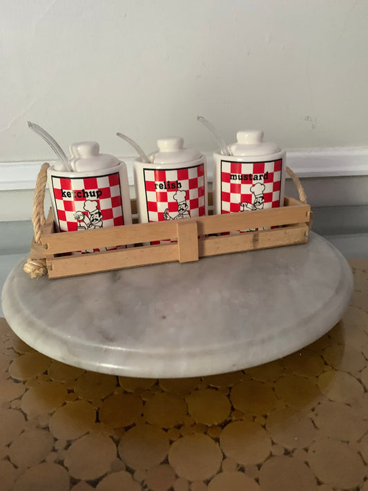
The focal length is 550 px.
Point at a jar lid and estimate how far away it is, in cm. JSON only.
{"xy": [252, 144], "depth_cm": 62.5}
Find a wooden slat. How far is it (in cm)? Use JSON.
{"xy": [172, 230], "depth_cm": 59.8}
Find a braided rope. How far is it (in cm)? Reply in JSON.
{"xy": [38, 224], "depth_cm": 58.1}
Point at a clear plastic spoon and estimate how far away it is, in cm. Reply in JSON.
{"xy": [52, 144], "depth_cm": 58.2}
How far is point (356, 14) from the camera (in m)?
0.783
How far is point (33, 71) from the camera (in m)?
0.758
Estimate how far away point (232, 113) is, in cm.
82.1
